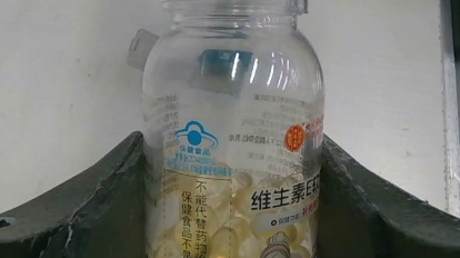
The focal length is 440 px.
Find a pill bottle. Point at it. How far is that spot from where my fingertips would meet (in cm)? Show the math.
Where the fingertips would meet: pixel (234, 142), depth ≈ 14.9 cm
Pill bottle: pixel (235, 90), depth ≈ 10.1 cm
Forward = object depth - fingertip depth = 10.1 - 14.9 = -4.8 cm
Right of the fingertips ≈ 0.0 cm
Down from the fingertips ≈ -1.8 cm
Straight-line distance = √(forward² + right² + down²) = √((-4.8)² + 0.0² + (-1.8)²) = 5.1 cm
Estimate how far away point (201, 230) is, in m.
0.105
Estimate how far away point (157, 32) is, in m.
0.340
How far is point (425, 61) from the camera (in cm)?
32.8
